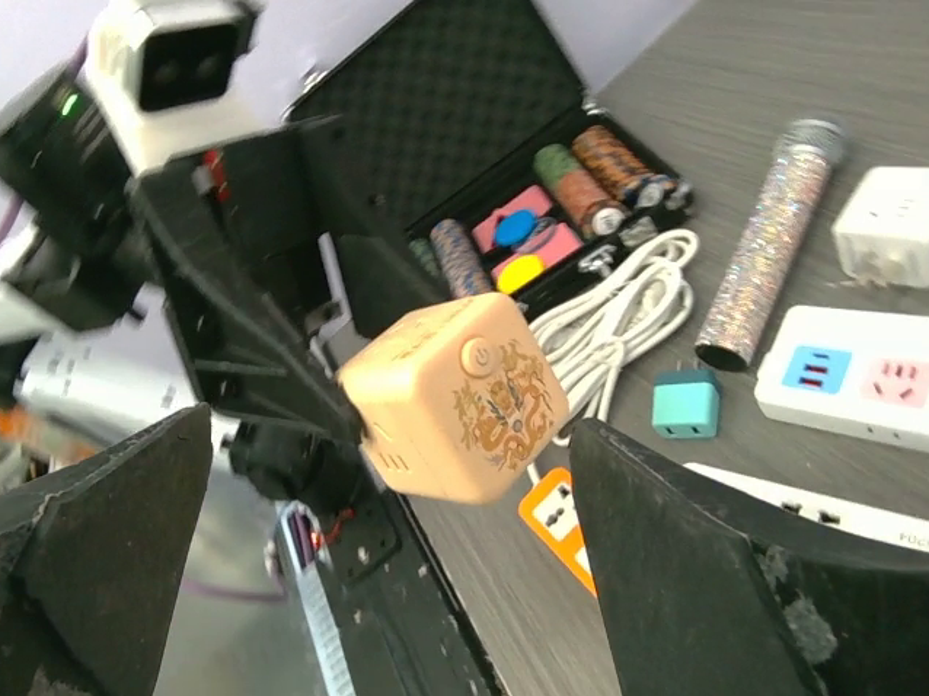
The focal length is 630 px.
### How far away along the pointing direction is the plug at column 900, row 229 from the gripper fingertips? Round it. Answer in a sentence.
Measured along the approach axis, the fingertips are short of the plug at column 900, row 229 by 9 inches.

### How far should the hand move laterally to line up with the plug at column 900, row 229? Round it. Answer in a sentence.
Compared with the fingertips, the plug at column 900, row 229 sits off to the side by 12 inches to the right.

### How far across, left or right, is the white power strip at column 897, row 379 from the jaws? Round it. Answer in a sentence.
The sideways correction needed to align the end effector with the white power strip at column 897, row 379 is 12 inches to the right.

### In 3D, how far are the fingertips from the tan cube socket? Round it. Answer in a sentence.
The tan cube socket sits 2 inches from the gripper's fingertips.

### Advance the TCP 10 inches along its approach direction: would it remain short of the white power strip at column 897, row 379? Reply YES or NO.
NO

